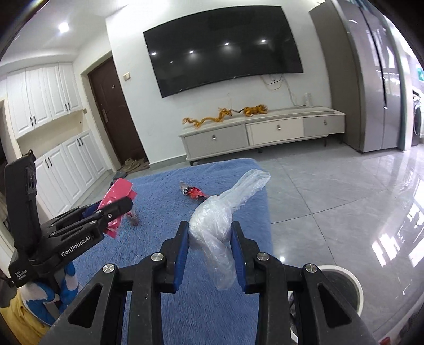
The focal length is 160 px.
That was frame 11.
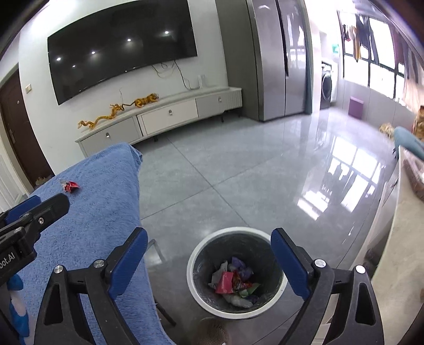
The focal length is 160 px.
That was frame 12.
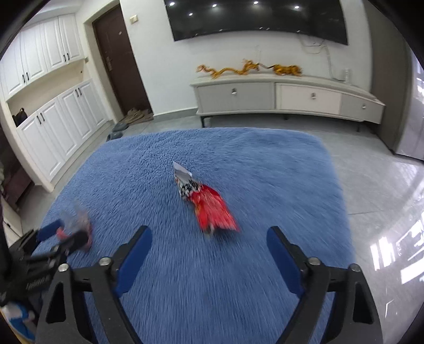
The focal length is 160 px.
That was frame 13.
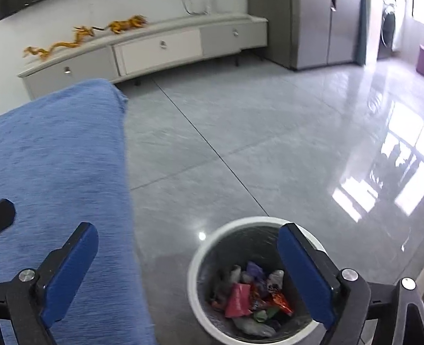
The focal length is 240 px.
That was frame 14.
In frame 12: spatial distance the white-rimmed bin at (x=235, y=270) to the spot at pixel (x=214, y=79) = 1.99 metres
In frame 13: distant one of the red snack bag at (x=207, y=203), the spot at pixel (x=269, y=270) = The red snack bag at (x=207, y=203)
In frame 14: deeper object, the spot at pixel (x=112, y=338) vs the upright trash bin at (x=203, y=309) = The upright trash bin at (x=203, y=309)
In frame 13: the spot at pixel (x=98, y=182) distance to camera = 0.28 metres
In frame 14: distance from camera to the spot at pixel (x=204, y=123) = 1.17 metres
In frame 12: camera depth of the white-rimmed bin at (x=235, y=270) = 0.47 metres
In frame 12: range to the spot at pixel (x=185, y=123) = 1.58 metres
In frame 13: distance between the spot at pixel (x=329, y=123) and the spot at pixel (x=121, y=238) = 1.68 metres
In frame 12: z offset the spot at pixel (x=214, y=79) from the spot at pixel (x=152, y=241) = 0.97 metres
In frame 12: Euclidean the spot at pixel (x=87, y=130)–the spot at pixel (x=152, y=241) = 1.34 metres
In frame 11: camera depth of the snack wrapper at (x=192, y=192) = 0.44 metres
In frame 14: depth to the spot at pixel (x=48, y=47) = 1.20 metres
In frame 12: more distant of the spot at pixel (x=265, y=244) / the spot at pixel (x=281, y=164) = The spot at pixel (x=281, y=164)
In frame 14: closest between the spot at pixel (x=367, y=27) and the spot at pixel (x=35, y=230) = The spot at pixel (x=35, y=230)
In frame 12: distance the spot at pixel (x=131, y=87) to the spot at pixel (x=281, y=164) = 1.59 metres
